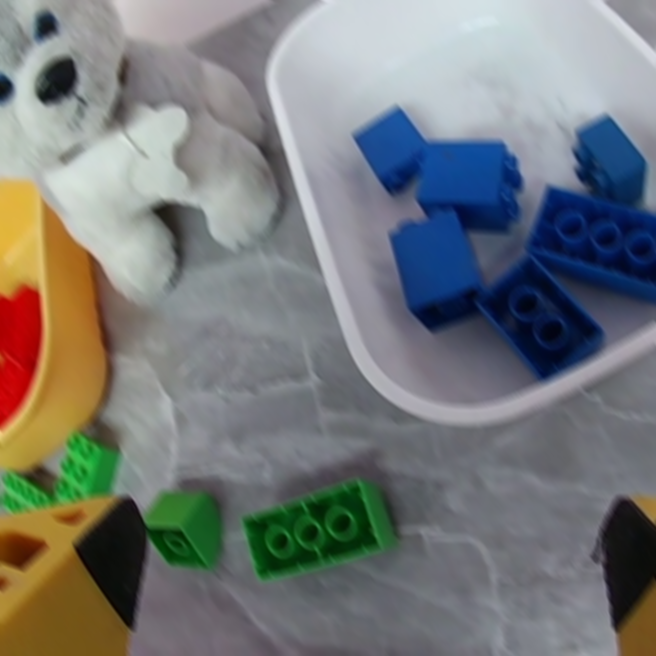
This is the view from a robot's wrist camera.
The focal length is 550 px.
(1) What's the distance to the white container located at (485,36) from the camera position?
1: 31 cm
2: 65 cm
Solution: 1
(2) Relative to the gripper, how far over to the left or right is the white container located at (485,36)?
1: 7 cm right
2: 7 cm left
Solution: 1
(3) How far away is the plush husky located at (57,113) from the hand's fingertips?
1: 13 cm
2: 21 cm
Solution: 2
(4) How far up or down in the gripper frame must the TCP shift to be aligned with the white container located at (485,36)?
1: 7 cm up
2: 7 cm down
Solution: 1
